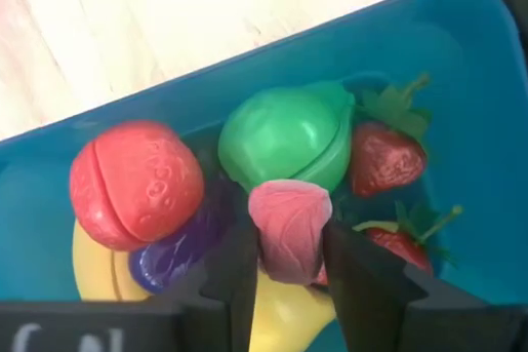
Tell me whether the red strawberry located at <389, 155> sits left of the fingers.
[1] No [2] Yes
1
Going by the picture from the wrist, should the gripper shift up or shift down to point at the red strawberry located at <389, 155>?
[1] down [2] up
2
The small round pink-red toy fruit relative to the end effector axis, up/down, as seen from the wrist camera?
[1] 2.2 cm up [2] 2.2 cm down
1
